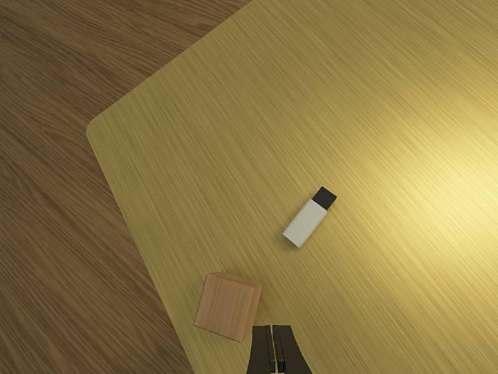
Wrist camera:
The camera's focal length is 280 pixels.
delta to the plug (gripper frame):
right by 4 centimeters; up by 3 centimeters; forward by 10 centimeters
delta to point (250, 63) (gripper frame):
left by 1 centimeter; up by 18 centimeters; forward by 18 centimeters
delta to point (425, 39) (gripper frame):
right by 15 centimeters; up by 19 centimeters; forward by 14 centimeters
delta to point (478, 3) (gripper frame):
right by 20 centimeters; up by 22 centimeters; forward by 14 centimeters
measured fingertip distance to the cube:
8 centimeters
